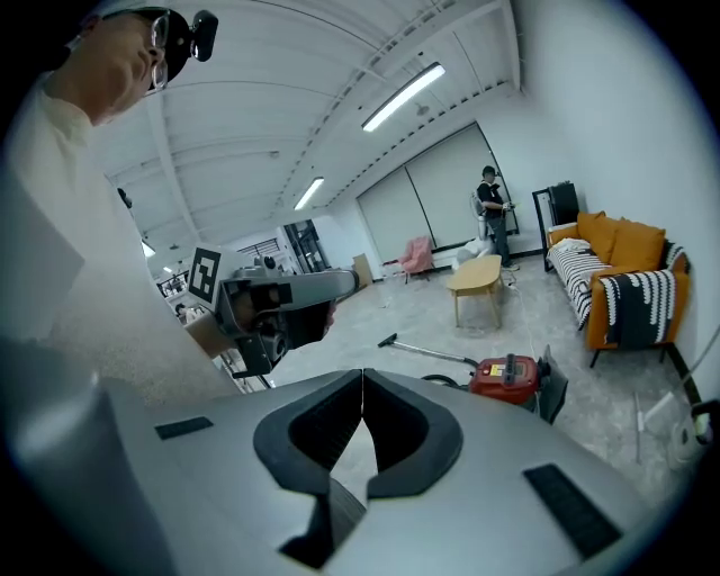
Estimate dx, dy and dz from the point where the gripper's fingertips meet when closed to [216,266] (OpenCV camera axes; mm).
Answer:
(-145, -77, 41)

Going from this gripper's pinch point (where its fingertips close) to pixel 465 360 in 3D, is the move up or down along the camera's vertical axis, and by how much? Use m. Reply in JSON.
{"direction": "down", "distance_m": 0.502}

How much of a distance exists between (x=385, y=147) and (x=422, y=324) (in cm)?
349.1

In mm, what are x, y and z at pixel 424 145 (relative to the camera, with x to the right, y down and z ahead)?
(1291, -2864, 2694)

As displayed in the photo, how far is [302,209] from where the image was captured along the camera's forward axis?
4.441 meters

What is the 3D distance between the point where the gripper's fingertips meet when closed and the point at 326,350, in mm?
2364

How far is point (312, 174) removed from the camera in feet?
9.527

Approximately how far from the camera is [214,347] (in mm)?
180

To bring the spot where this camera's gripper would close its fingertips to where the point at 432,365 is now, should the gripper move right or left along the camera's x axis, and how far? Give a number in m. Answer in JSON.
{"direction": "right", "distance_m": 0.607}

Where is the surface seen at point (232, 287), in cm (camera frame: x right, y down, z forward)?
(-13.9, -0.1, 16.0)

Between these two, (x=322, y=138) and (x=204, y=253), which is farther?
(x=322, y=138)

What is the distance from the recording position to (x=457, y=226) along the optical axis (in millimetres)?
3141

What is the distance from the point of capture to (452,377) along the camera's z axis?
1.071 m

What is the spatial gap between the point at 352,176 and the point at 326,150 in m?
1.533

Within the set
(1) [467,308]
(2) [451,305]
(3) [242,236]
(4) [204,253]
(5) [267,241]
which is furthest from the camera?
(5) [267,241]

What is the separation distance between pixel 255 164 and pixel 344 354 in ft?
9.546

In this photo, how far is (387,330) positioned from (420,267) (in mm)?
1806

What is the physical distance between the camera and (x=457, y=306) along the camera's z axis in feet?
5.075

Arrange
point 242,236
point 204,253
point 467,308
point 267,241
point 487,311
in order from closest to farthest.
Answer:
point 204,253 < point 487,311 < point 467,308 < point 242,236 < point 267,241

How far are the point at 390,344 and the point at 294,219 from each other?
4.264 m

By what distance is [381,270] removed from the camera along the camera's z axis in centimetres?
466.4

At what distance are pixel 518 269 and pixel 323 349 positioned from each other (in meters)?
3.158

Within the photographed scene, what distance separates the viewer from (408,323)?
6.922 ft

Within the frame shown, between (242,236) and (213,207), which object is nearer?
(213,207)

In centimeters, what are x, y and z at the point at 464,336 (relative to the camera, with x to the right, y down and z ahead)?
(96.7, 45.0, 141.1)

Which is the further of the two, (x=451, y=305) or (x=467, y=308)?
(x=451, y=305)

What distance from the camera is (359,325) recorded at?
8.714 feet
